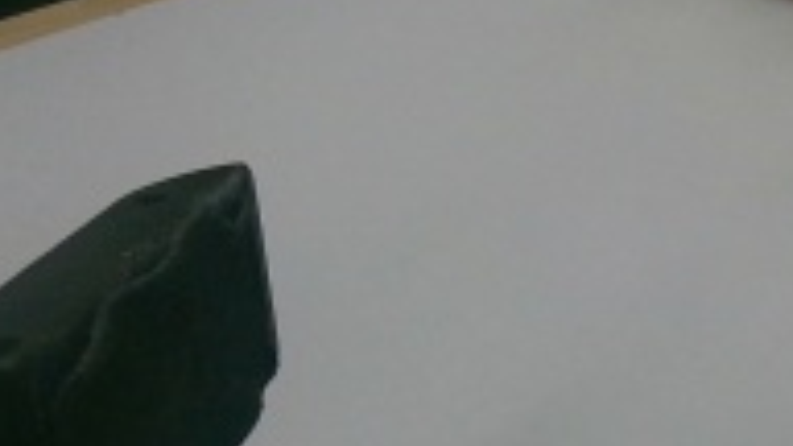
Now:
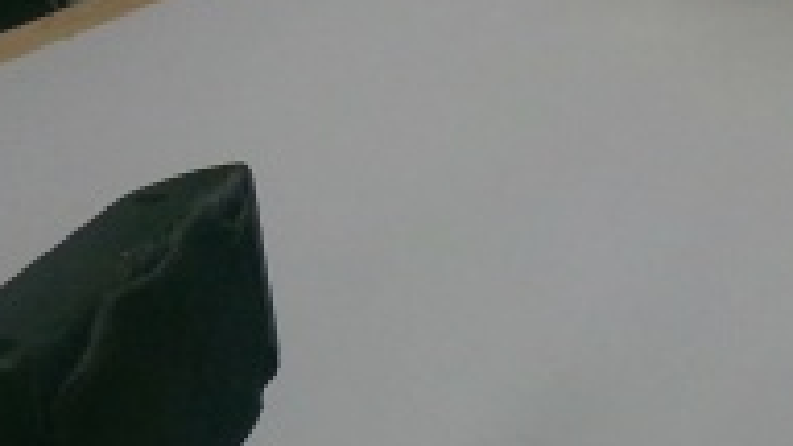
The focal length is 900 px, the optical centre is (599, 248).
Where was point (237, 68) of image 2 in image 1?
[285, 53]
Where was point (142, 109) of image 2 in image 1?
[191, 86]
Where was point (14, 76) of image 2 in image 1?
[64, 48]
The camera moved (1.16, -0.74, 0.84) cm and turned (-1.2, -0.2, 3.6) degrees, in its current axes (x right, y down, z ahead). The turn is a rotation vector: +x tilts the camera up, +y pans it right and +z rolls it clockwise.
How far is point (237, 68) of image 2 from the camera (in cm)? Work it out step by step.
Same point in image 1: (285, 53)
Lens distortion: small
With the camera's turn undone = (285, 53) rotated by (1.2, 0.2, -3.6) degrees = (275, 54)
Disparity in x = 275 - 237 = 38 px
Pixels from centre = 275 - 599 = -324 px
Depth = (focal length * move right - pixels from centre * move ahead) / disparity = (900 * 1.16 - (-324) * 0.84) / 38 = (1044 - (-272.16)) / 38 = 1316.16 / 38 = 34.6 cm
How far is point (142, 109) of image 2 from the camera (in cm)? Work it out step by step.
Same point in image 1: (191, 86)
Lens distortion: small
With the camera's turn undone = (191, 86) rotated by (1.2, 0.2, -3.6) degrees = (183, 93)
Disparity in x = 183 - 142 = 41 px
Pixels from centre = 183 - 599 = -416 px
Depth = (focal length * move right - pixels from centre * move ahead) / disparity = (900 * 1.16 - (-416) * 0.84) / 41 = (1044 - (-349.44)) / 41 = 1393.44 / 41 = 34.0 cm
